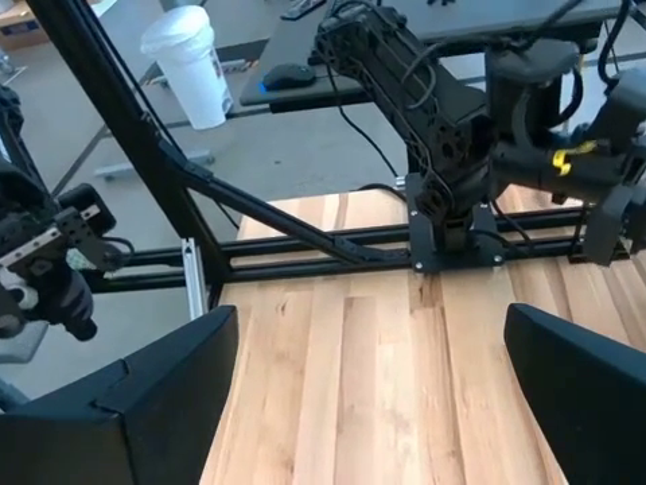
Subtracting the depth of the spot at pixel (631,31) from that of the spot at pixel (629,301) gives -1957 millimetres.
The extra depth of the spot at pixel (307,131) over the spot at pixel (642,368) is 2378 millimetres.
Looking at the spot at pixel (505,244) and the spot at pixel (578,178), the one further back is the spot at pixel (505,244).
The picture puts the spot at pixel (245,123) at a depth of 2662 millimetres.
